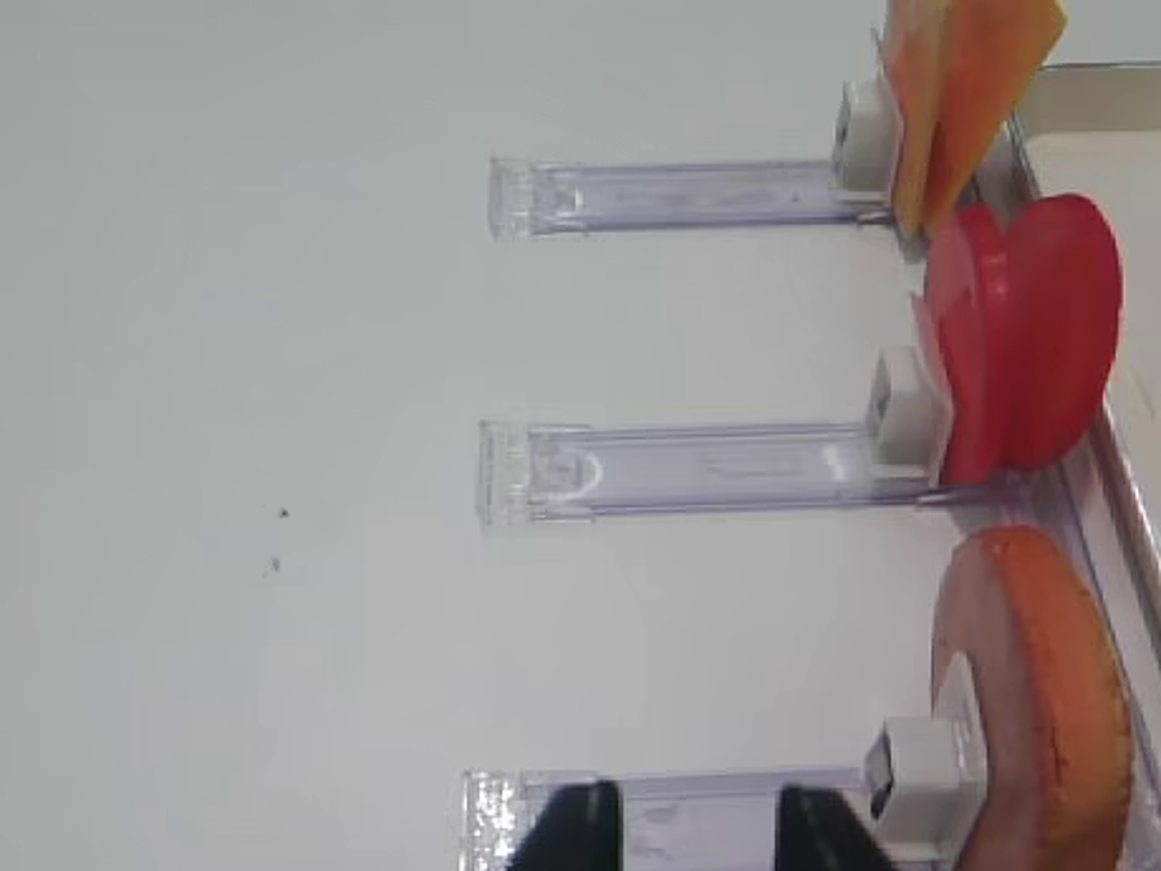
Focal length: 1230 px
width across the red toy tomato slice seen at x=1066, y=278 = 29 millimeters
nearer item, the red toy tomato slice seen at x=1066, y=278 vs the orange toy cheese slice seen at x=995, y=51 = The red toy tomato slice
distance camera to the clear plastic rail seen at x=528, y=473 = 402 millimeters
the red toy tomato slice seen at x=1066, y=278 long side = 76 millimeters
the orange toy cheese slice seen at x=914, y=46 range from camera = 427 millimeters
